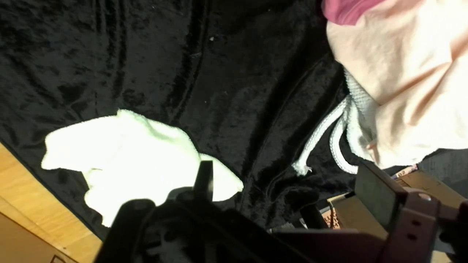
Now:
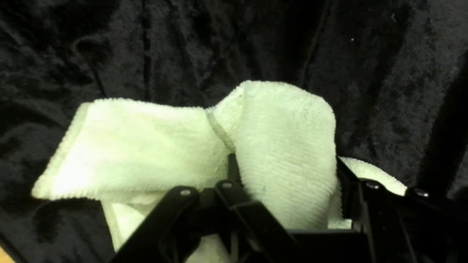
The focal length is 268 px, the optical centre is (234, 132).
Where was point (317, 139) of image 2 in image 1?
[174, 153]
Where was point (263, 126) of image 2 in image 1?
[152, 146]
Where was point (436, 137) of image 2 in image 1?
[252, 145]
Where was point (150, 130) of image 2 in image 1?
[105, 143]
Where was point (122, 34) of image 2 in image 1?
[91, 99]
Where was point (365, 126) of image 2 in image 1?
[214, 139]
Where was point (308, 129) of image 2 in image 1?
[171, 149]
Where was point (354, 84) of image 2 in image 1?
[208, 121]
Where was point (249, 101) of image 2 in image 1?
[148, 134]
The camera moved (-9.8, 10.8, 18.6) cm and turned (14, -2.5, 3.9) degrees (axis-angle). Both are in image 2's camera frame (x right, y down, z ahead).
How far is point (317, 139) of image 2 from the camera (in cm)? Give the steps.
Same point in image 1: (174, 153)
Lens distortion: small
Without the rotation = (174, 153) rotated by (-14, 2.5, -3.9) degrees = (187, 225)
Disparity in x = 187 - 317 = -130 px
Pixels from centre = 187 - 234 = -47 px
Depth = (focal length · move right - pixels from centre · move ahead) / disparity = (268 · (-9.8) - (-47) · 18.6) / (-130) = (-2626.4 - (-874.2)) / (-130) = -1752.2 / (-130) = 13.5 cm
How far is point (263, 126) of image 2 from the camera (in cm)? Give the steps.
Same point in image 1: (152, 146)
Lens distortion: small
Without the rotation = (152, 146) rotated by (-14, 2.5, -3.9) degrees = (165, 219)
Disparity in x = 165 - 263 = -98 px
Pixels from centre = 165 - 234 = -69 px
Depth = (focal length · move right - pixels from centre · move ahead) / disparity = (268 · (-9.8) - (-69) · 18.6) / (-98) = (-2626.4 - (-1283.4)) / (-98) = -1343 / (-98) = 13.7 cm
